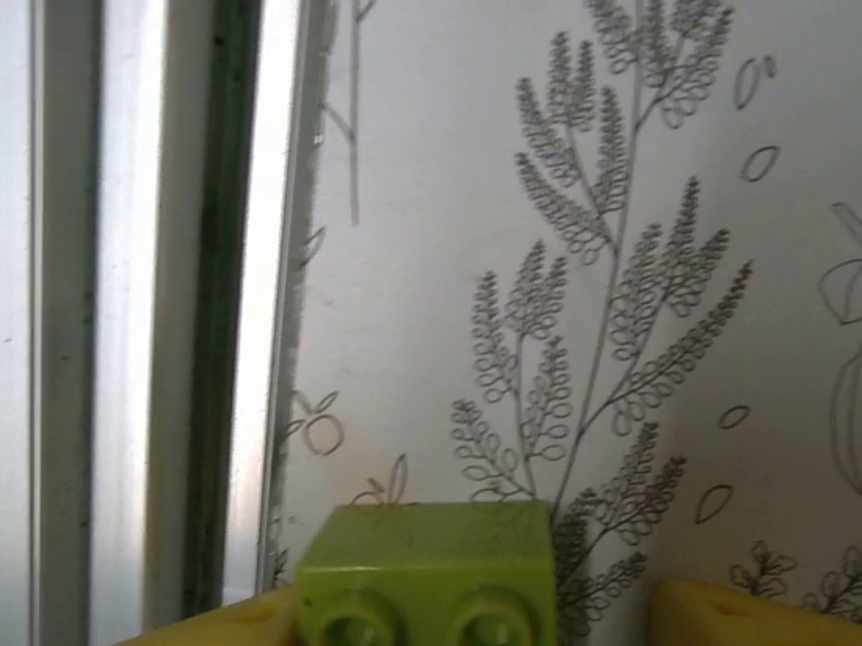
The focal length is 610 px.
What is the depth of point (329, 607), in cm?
7.4
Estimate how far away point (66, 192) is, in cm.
8.6
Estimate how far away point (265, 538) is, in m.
0.093
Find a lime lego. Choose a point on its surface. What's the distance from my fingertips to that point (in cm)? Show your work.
Where the fingertips would meet: at (493, 609), depth ≈ 9.3 cm
Lime lego: at (427, 612), depth ≈ 7.4 cm
Forward = object depth - fingertip depth = 7.4 - 9.3 = -1.9 cm
Right of the fingertips ≈ -0.8 cm
Down from the fingertips ≈ -0.7 cm
Distance = √(forward² + right² + down²) = √((-1.9)² + (-0.8)² + (-0.7)²) = 2.2 cm
